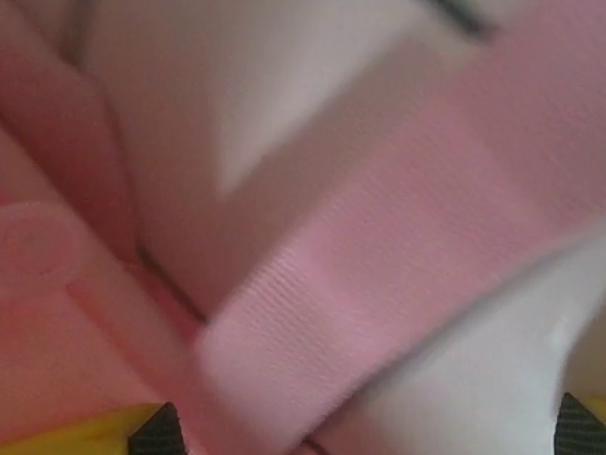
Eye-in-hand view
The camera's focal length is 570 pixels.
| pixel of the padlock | Padlock not found. |
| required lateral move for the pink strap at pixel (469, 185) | Right. |
